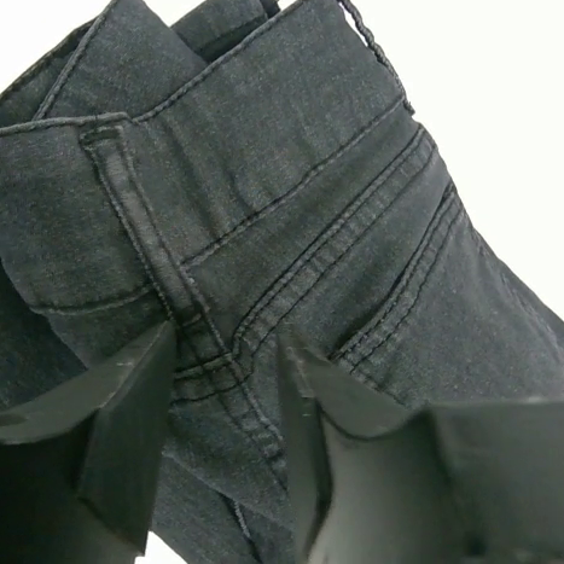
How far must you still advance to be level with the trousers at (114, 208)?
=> Something like 3.1 cm.
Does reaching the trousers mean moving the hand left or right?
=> Pretty sure it's left.
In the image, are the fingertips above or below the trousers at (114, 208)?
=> In the image, the fingertips are below the trousers at (114, 208).
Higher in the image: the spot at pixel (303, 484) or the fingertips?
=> In the image, the fingertips appear higher than the spot at pixel (303, 484).
